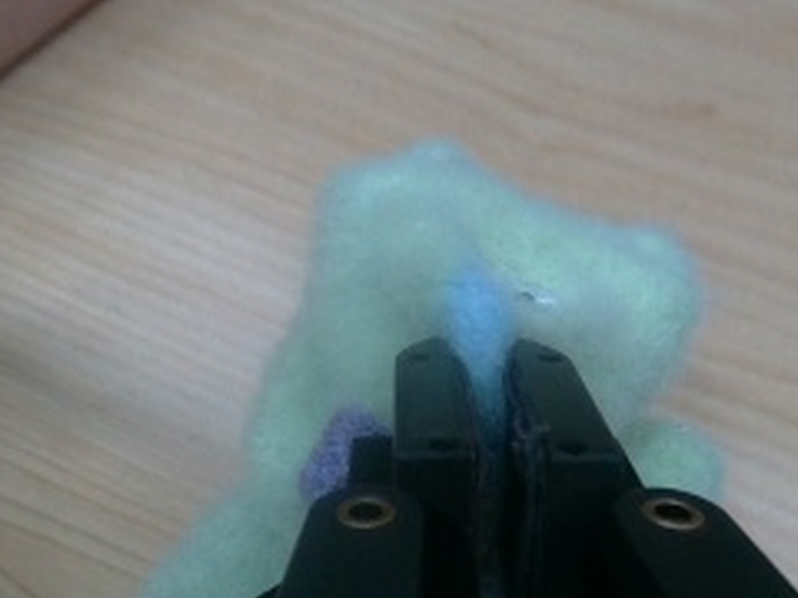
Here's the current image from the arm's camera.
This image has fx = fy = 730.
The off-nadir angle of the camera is 38°.
